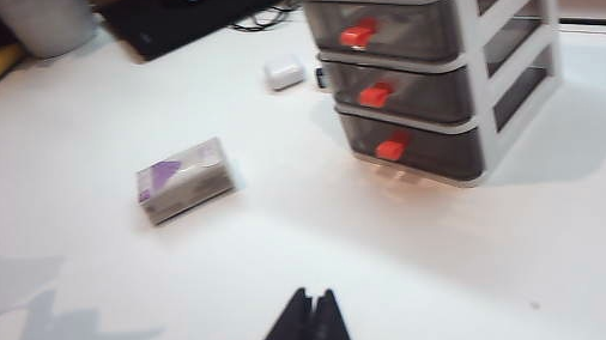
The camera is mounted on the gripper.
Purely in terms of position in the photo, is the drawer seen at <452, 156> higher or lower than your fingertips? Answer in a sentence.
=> In the photo, the drawer seen at <452, 156> appears higher than the fingertips.
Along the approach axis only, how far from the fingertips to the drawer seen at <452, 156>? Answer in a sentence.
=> In the pointing direction, the distance still to close between the jaws and the drawer seen at <452, 156> is 25.5 centimeters.
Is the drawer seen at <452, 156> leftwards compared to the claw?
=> no
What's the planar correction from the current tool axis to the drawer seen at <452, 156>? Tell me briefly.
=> You'd move 6.5 centimeters right and 16.0 centimeters down.
